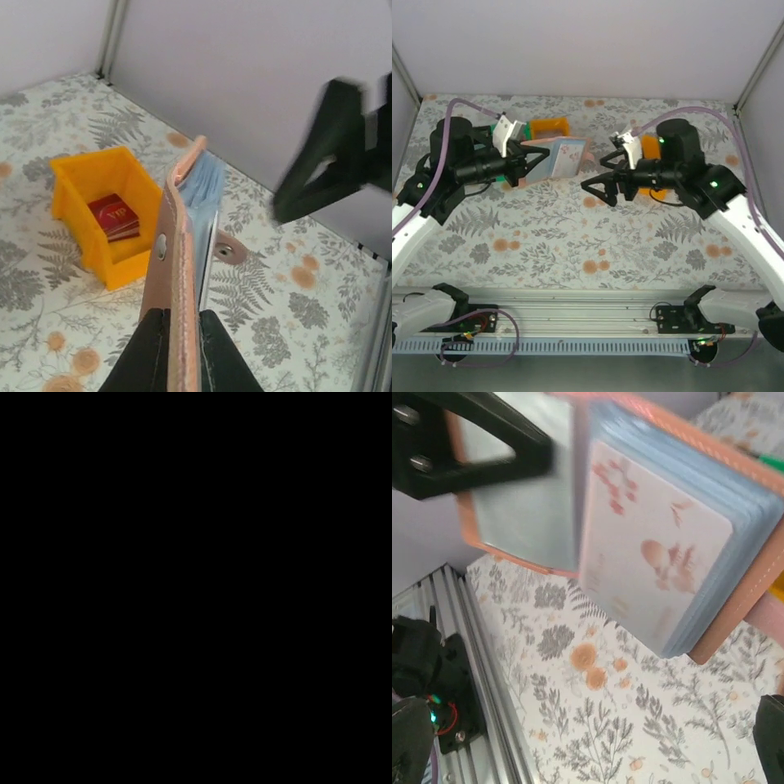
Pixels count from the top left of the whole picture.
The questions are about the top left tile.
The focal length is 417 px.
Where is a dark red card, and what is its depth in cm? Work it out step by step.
Location: (113, 216)
Endpoints: (103, 196), (129, 238)
Apparent size = sqrt((129 - 103)^2 + (238 - 196)^2) = 49 px
True size ≈ 7.3 cm
Depth = focal length * true size / apparent size = 417 * 7.3 / 49 = 62.1 cm
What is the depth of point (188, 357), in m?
0.069
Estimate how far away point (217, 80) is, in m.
0.819
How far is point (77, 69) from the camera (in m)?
0.881
